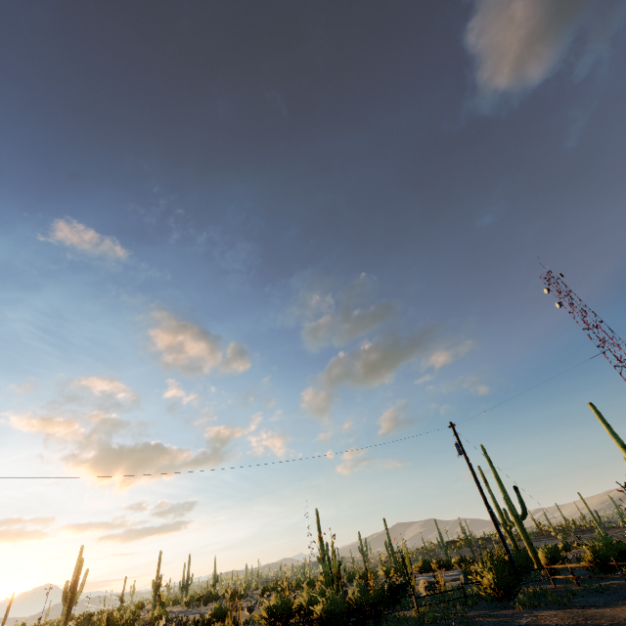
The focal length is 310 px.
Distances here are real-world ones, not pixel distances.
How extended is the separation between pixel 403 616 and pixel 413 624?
3.18 m

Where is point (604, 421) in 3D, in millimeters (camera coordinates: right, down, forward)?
(21455, 7942, 23000)

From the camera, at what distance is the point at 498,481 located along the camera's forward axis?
1041 inches

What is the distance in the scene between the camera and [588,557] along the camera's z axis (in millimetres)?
17531

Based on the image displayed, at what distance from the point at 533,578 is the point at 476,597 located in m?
6.07

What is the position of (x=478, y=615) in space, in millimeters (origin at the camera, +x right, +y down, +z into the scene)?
(6782, 12385, 12805)

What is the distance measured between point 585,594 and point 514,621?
5.58 m

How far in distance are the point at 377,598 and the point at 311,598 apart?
6158 mm

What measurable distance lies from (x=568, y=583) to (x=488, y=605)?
609cm

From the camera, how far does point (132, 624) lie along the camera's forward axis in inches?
951

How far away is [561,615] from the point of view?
34.5 feet

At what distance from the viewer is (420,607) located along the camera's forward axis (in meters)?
15.5

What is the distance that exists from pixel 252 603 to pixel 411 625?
33352 mm

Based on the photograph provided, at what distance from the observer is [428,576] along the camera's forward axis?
128 ft

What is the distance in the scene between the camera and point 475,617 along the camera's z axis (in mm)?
12453

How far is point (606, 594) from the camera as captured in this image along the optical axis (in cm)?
1298

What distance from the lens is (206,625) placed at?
20.2 metres

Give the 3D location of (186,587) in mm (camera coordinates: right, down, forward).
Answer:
(-30377, 65797, 75062)
